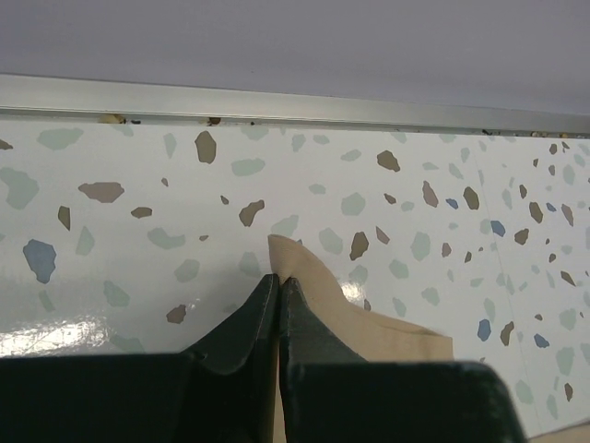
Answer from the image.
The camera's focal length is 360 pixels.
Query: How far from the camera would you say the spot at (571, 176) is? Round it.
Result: 33 cm
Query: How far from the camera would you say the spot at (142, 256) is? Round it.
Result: 19 cm
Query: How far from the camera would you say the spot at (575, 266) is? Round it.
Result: 30 cm
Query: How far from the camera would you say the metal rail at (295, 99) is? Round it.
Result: 25 cm
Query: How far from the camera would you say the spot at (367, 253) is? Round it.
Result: 24 cm
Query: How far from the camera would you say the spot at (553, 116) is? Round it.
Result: 35 cm
